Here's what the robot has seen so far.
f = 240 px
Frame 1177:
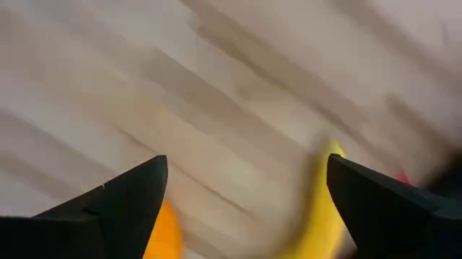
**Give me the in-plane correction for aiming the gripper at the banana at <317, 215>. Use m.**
0.083 m to the right and 0.121 m down

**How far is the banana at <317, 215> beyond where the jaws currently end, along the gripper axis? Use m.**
about 0.110 m

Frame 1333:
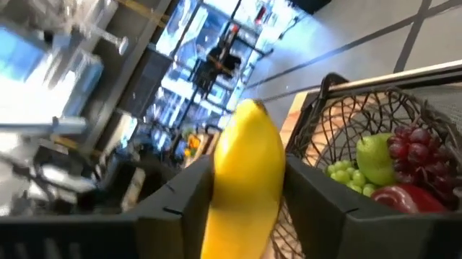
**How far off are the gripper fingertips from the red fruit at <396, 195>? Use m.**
about 0.237 m

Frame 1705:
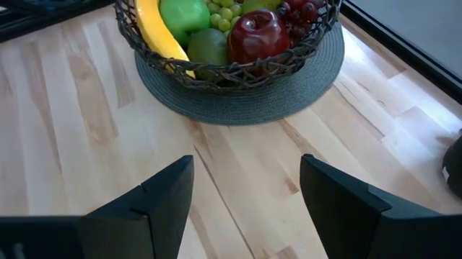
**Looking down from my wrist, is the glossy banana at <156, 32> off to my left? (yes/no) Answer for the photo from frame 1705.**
yes

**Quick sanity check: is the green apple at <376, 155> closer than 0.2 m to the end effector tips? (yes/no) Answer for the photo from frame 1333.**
no

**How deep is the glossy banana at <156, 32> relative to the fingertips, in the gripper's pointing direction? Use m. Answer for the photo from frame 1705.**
about 0.246 m

